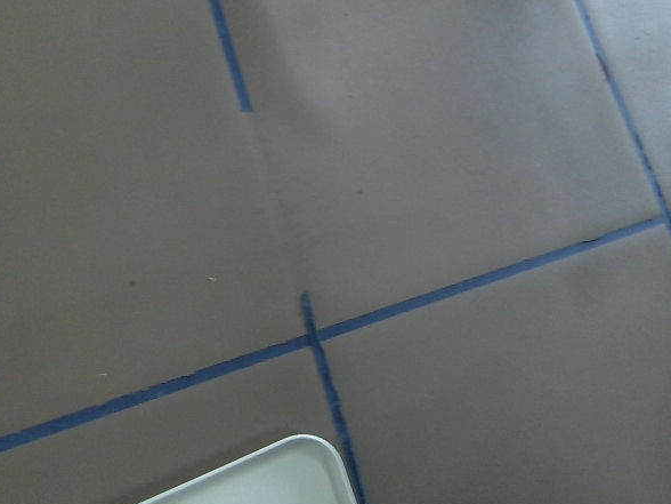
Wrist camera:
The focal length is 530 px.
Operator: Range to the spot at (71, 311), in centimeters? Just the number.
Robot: 40
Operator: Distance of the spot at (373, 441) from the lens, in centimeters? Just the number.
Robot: 43
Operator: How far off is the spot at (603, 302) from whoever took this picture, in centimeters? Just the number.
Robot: 52
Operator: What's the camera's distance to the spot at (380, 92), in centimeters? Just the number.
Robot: 51
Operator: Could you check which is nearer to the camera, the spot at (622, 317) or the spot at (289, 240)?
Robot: spot at (289, 240)
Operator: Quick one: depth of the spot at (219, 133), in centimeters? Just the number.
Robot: 46
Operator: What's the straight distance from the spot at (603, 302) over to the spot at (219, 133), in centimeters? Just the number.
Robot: 40
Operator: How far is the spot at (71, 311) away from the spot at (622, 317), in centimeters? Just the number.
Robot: 50
